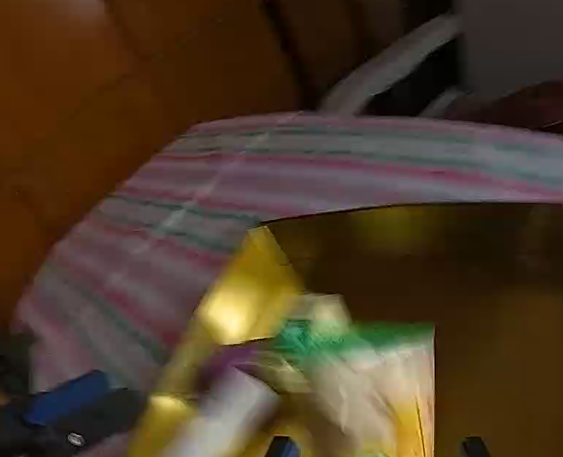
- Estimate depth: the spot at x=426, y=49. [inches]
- 34.1 inches.
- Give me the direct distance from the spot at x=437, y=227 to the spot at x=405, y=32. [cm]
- 97.3 centimeters.
